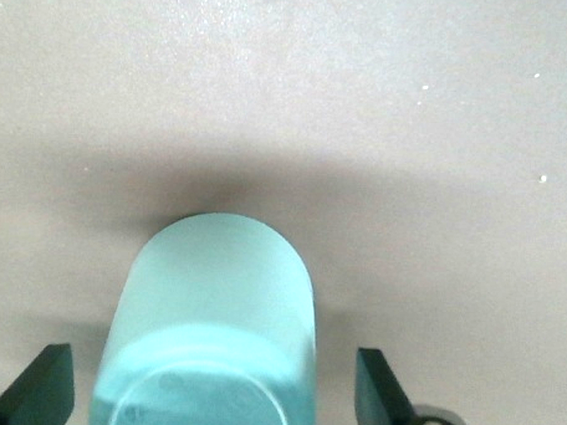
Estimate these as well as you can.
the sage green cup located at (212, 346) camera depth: 111 mm
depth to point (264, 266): 159 mm
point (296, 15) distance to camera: 175 mm
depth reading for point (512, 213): 195 mm
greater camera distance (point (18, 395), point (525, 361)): Point (525, 361)
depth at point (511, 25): 179 mm
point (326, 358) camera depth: 205 mm
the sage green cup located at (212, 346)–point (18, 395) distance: 53 mm
